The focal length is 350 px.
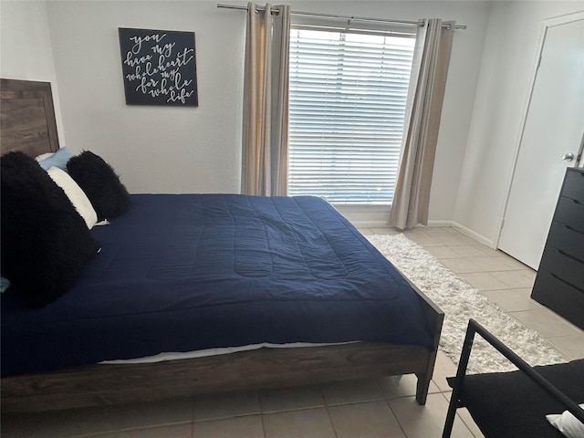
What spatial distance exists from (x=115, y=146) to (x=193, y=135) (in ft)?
2.40

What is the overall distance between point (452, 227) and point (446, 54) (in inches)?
77.0

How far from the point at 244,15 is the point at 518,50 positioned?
104 inches

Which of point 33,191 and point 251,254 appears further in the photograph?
point 251,254

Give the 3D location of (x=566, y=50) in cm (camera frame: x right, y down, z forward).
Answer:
(227, -139, 291)

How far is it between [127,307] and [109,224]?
1016 millimetres

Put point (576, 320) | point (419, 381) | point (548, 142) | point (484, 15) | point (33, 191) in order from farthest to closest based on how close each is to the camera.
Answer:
1. point (484, 15)
2. point (548, 142)
3. point (576, 320)
4. point (419, 381)
5. point (33, 191)

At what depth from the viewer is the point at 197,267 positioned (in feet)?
5.45

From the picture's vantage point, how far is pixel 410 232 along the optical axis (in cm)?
405

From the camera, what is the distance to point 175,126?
338 centimetres

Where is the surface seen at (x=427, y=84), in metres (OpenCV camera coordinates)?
(1.38, -1.38, 3.60)

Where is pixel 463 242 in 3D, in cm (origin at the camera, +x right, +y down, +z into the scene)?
(186, 25, 383)

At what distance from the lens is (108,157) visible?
335cm

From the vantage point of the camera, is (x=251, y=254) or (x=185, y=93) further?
(x=185, y=93)

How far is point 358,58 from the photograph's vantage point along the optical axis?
11.7 ft

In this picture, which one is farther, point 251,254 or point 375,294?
point 251,254

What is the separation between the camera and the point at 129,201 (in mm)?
2469

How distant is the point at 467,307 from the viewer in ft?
8.23

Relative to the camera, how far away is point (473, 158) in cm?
398

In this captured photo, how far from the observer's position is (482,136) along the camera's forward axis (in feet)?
12.6

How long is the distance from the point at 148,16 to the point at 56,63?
0.89 meters

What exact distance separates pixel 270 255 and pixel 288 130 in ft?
6.56

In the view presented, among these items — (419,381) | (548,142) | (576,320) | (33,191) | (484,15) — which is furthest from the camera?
(484,15)
